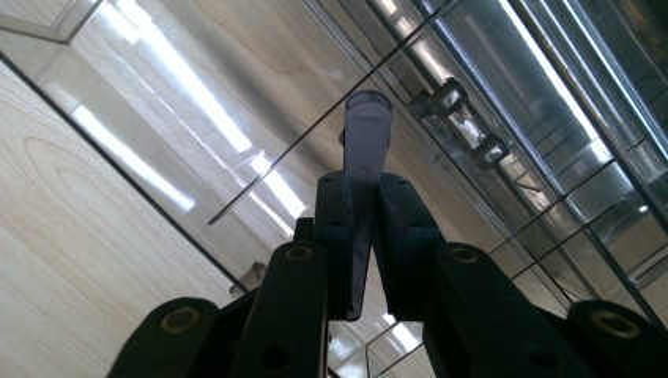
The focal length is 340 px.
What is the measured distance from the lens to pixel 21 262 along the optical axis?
0.611 feet

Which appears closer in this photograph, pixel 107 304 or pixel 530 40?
pixel 530 40

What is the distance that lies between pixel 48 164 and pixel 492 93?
0.233 m

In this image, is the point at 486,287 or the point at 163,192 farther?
the point at 163,192

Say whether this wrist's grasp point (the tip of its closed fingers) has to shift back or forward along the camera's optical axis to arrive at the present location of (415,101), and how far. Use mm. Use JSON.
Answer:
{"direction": "forward", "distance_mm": 63}

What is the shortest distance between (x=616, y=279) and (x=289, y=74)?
21.6 centimetres

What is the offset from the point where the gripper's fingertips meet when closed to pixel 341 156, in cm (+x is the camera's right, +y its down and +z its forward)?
(-0.5, -2.3, 6.7)

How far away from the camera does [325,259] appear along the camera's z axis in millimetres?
70

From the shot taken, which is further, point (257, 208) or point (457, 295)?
point (257, 208)

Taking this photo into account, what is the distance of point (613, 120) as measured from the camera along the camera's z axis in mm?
179

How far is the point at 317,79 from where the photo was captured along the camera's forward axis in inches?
6.79

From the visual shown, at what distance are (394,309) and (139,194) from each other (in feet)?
0.514

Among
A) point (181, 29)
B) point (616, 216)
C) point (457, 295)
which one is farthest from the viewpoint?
point (616, 216)

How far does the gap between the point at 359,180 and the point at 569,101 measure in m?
0.150

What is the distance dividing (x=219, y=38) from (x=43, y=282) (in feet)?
0.542

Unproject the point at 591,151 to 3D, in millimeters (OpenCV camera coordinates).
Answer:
(138, -20, 182)

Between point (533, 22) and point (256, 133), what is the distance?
15.0 cm

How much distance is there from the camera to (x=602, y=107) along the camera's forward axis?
0.178 meters

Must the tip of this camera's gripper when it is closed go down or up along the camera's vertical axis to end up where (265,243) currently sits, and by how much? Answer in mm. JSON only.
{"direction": "down", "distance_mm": 23}

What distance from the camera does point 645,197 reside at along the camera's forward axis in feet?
0.612

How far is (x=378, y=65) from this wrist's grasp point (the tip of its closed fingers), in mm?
92

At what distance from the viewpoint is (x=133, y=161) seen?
17.8 centimetres

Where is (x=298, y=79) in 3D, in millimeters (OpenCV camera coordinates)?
(-18, -55, 172)

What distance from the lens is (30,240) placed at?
0.184m

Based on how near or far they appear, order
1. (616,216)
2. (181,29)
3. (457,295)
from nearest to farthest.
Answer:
1. (457,295)
2. (181,29)
3. (616,216)

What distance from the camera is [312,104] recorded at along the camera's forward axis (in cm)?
17.5

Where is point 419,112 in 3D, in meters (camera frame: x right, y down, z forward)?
(0.044, -0.039, 0.176)
